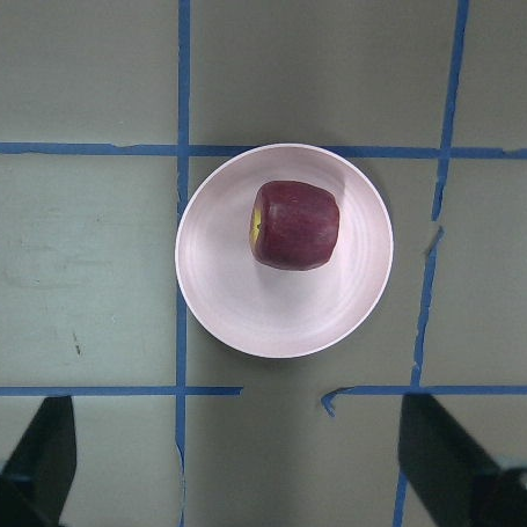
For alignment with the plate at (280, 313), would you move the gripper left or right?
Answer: right
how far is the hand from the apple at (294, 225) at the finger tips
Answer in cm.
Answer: 28.9 cm
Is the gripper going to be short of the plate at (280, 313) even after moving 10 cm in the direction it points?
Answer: yep
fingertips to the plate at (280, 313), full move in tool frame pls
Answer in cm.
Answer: right: 6.2 cm, down: 7.3 cm, forward: 36.2 cm
